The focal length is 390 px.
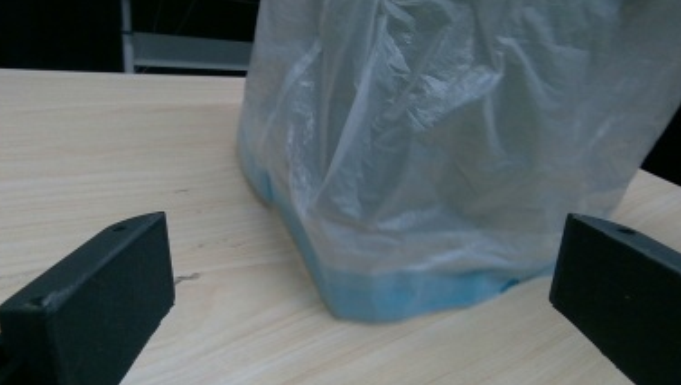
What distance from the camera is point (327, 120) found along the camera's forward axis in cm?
18.2

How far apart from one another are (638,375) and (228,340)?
0.497ft

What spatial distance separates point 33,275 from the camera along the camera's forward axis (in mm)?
179

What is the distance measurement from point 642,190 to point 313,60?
0.45m

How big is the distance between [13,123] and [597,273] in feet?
1.24

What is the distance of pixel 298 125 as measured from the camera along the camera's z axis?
19.9 centimetres

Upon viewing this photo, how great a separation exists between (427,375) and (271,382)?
0.07 m

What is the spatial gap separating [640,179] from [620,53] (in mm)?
379

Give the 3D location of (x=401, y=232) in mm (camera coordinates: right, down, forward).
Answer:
(31, 20, 201)

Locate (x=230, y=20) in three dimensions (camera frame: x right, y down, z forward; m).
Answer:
(-0.566, -0.879, 1.998)

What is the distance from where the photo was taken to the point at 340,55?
0.17 metres

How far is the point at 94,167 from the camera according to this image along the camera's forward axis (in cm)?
26.7

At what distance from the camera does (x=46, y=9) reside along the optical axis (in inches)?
68.28

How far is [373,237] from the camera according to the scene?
196 mm

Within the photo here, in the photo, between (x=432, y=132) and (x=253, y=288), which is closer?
(x=432, y=132)

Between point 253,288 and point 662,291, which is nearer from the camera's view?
point 662,291

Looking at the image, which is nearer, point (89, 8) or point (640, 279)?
point (640, 279)

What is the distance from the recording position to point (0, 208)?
0.21m

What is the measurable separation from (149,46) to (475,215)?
1948 mm

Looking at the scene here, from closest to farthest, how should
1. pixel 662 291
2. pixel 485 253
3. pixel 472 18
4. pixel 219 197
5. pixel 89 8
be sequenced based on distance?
pixel 662 291 < pixel 472 18 < pixel 485 253 < pixel 219 197 < pixel 89 8

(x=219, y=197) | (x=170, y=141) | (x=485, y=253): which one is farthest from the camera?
(x=170, y=141)

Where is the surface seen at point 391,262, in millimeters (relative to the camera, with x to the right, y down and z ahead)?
(26, 37, 204)

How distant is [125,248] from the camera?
7.1cm
